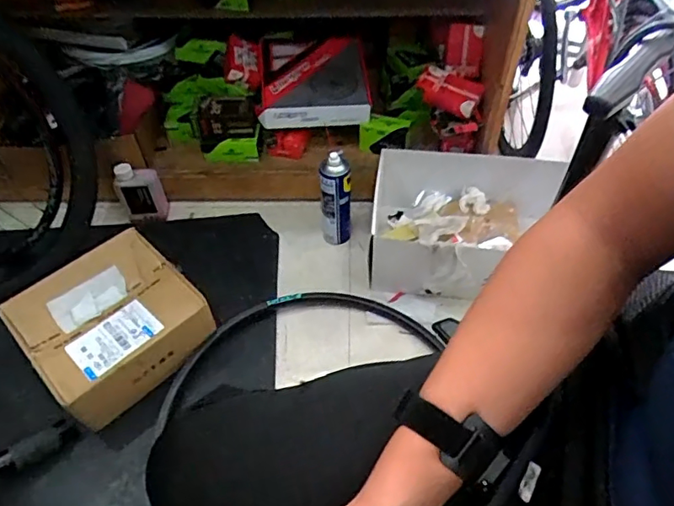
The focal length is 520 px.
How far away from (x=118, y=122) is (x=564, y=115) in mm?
1317

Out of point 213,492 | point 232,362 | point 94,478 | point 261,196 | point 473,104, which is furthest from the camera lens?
point 261,196

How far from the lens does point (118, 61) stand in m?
1.324

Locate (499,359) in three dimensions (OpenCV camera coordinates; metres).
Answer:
(0.102, 0.067, 0.324)

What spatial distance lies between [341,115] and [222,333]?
570mm

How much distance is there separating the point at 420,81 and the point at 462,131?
0.150 metres

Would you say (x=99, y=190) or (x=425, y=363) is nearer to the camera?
(x=425, y=363)

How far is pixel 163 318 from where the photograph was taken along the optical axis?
3.097 feet

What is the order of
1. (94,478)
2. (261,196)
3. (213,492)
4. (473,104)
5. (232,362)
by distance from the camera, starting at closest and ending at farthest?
(213,492) → (94,478) → (232,362) → (473,104) → (261,196)

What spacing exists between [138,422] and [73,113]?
62.4 cm

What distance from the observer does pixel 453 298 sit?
1.082 metres

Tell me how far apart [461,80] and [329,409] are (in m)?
0.961

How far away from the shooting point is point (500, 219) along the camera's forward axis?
1.184 m

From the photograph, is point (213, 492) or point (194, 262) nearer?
point (213, 492)

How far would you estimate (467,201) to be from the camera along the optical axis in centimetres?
122.8

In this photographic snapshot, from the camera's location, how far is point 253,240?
1244 millimetres

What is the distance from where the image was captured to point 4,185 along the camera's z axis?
122.9 centimetres

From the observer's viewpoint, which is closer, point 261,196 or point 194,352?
point 194,352

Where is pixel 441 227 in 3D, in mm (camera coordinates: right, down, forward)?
(234, -58, 1152)

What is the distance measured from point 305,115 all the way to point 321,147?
0.095 metres

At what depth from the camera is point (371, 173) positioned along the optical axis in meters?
1.244

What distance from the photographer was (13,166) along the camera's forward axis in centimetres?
116.3

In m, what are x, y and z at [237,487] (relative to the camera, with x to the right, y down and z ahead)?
(-0.085, 0.200, 0.451)
